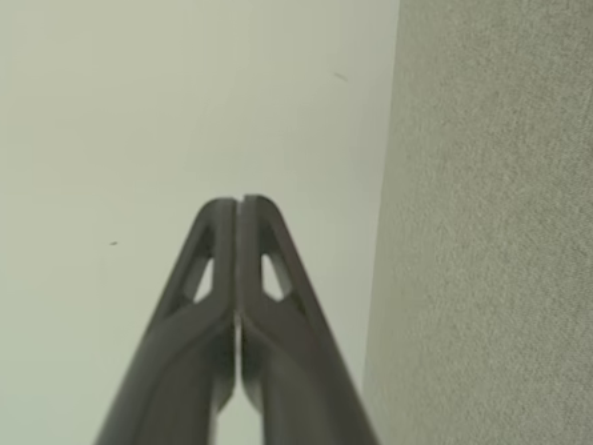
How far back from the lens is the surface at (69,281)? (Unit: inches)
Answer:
I'd say 24 inches.
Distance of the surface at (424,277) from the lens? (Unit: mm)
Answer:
It's roughly 369 millimetres from the lens.
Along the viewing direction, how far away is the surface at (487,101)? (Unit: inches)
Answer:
11 inches from the camera.
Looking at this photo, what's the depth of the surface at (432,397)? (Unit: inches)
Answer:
The surface at (432,397) sits about 14 inches away.
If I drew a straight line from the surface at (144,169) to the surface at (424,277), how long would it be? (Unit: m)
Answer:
Around 0.31 metres, point to point.
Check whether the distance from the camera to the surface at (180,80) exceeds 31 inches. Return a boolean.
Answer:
False
